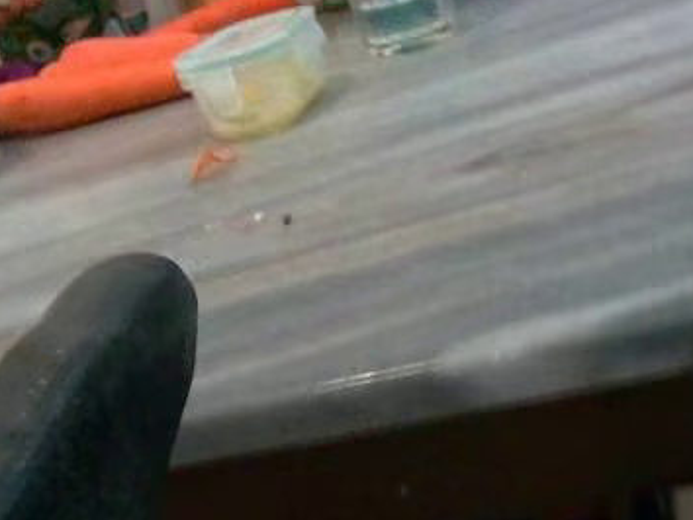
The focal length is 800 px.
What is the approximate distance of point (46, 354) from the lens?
7.3 cm

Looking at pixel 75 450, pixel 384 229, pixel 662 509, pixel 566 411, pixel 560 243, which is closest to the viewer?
pixel 75 450

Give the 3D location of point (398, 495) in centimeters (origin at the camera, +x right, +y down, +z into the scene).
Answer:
(1.4, 6.4, 21.6)

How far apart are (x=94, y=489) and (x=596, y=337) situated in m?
0.145

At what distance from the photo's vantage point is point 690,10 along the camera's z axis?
1.273 ft

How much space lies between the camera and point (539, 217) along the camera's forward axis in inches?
9.51

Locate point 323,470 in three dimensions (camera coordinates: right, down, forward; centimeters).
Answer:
(-0.6, 5.6, 21.3)

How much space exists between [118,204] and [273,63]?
10.5 cm

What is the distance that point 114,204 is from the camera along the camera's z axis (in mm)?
390

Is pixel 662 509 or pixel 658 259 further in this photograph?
pixel 662 509

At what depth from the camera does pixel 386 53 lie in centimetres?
49.7

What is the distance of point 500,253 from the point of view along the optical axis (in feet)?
0.755

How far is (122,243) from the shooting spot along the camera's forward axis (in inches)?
13.31

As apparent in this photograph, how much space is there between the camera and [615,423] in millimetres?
193

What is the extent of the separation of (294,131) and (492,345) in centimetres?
23.3

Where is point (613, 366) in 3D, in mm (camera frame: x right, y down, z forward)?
(64, 26, 188)

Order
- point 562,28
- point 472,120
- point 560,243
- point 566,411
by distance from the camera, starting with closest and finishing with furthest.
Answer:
point 566,411 < point 560,243 < point 472,120 < point 562,28

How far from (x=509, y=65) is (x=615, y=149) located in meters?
0.143

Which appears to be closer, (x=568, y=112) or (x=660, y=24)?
(x=568, y=112)

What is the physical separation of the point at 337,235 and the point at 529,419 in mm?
105

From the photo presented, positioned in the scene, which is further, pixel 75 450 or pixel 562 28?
pixel 562 28

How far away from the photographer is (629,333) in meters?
0.189

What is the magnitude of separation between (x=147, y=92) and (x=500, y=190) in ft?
1.191
